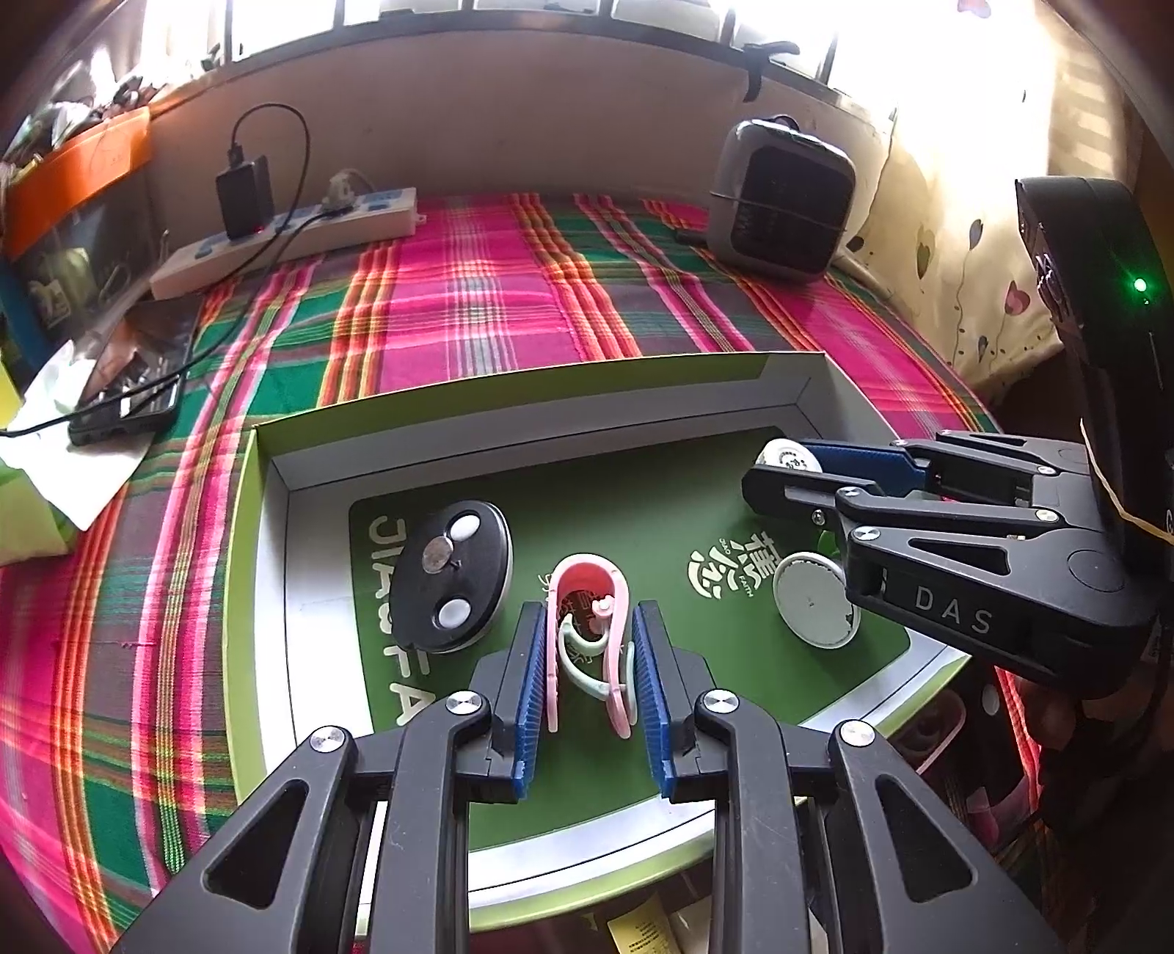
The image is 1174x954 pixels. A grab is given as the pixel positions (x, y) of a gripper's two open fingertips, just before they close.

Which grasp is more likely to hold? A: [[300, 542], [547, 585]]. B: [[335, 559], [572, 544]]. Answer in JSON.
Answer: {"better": "B", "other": "blocked"}

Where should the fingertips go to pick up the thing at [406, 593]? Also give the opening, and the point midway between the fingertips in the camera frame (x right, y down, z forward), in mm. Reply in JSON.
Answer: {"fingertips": [[434, 509], [491, 680]], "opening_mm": 58, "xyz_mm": [-37, 26, 126]}

